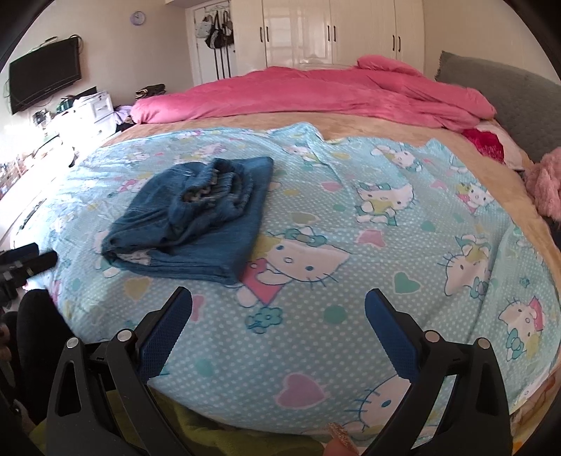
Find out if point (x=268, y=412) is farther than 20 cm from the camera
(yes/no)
No
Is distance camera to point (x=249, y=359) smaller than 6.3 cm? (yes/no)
No
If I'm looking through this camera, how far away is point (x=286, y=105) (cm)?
68.7 cm
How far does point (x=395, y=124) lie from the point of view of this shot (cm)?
62.6 cm
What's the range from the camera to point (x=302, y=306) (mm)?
164 mm
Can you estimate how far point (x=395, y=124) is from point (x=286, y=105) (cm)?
40.4 cm
